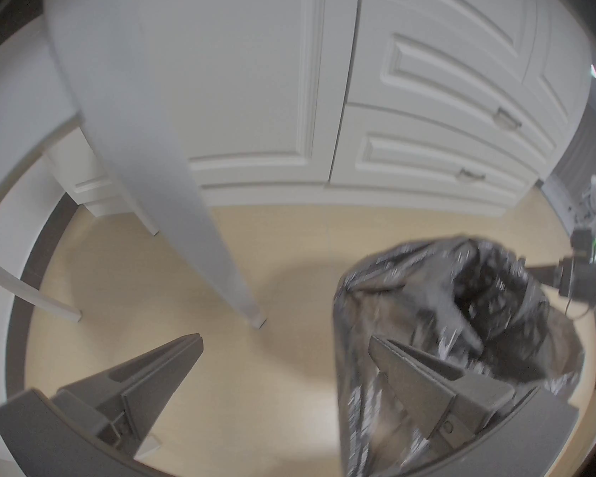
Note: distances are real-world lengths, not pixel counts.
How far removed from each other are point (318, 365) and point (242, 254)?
27.1 cm

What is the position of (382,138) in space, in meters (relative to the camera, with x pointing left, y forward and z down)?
(-0.168, 0.325, -0.197)

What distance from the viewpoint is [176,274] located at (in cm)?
35.6

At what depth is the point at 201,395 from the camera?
22.8 centimetres

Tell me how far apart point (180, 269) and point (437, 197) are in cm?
71.1

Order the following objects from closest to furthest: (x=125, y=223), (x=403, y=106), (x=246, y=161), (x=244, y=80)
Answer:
1. (x=244, y=80)
2. (x=403, y=106)
3. (x=246, y=161)
4. (x=125, y=223)

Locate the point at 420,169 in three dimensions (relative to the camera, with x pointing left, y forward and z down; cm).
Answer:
(-29.3, 38.4, -16.6)

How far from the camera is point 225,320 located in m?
0.312

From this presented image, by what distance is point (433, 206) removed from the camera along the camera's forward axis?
1.639 ft

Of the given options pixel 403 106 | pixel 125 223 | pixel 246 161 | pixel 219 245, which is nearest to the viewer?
pixel 219 245

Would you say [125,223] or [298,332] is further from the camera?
[125,223]

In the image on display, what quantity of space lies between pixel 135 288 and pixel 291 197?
44.4cm

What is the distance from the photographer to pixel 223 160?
13.81 inches

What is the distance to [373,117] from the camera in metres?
0.287

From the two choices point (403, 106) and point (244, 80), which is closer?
point (244, 80)

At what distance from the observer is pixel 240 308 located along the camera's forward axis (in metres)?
0.188

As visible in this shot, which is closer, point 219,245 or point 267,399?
point 219,245

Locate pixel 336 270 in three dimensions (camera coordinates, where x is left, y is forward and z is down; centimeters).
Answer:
(-8.2, 38.6, 6.9)

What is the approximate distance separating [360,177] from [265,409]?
497mm

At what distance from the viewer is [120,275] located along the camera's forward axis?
1.104ft

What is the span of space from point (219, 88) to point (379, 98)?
265 mm

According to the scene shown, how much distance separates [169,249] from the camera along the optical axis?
0.393m

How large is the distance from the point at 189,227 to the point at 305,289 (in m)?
0.308
